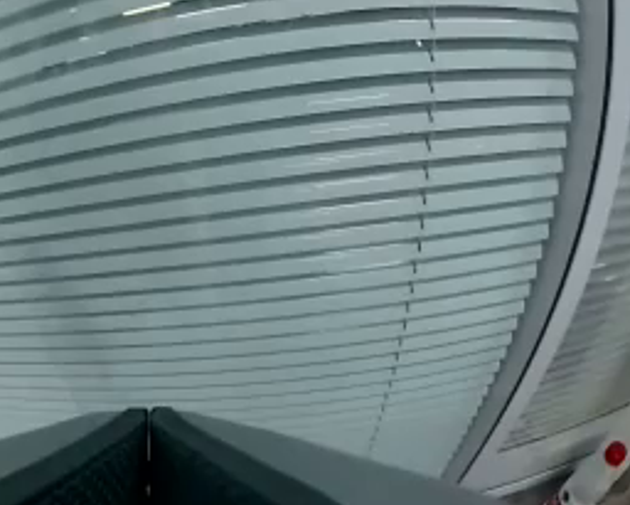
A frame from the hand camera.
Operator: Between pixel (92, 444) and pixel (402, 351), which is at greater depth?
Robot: pixel (402, 351)
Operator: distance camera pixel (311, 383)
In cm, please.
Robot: 41.7 centimeters
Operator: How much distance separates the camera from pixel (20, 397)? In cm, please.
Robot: 34.9 centimeters
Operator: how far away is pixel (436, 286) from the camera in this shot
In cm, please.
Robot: 38.2 centimeters
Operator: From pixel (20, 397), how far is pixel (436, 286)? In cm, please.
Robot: 49.5 centimeters
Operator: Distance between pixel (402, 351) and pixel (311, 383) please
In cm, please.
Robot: 10.3 centimeters
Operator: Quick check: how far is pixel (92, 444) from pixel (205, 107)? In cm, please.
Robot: 23.3 centimeters
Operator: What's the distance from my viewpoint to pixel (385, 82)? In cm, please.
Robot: 27.3 centimeters
